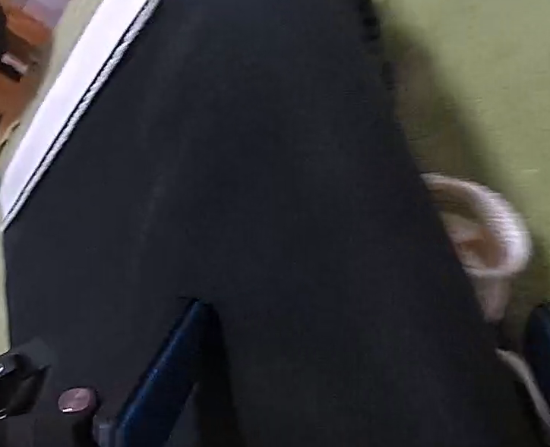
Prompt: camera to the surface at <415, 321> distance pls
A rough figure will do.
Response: 9cm

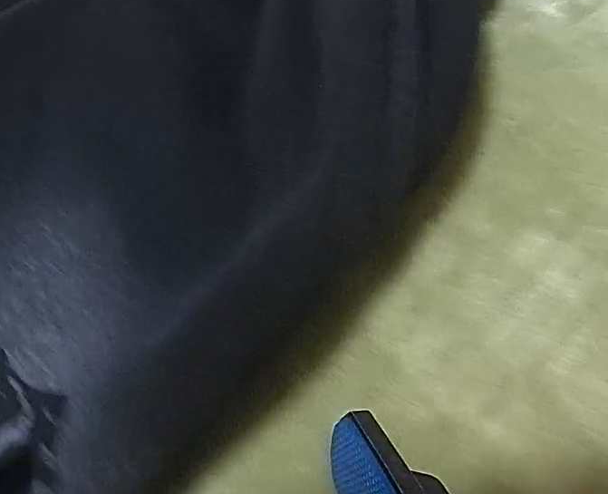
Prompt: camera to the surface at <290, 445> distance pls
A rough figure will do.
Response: 12cm

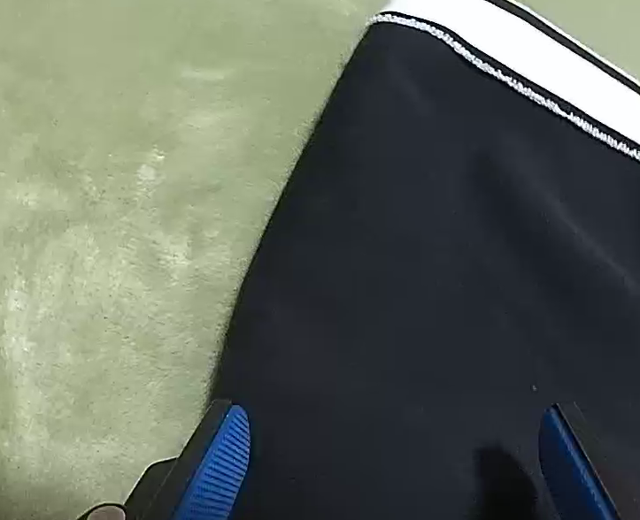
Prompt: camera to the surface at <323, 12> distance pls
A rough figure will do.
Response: 27cm

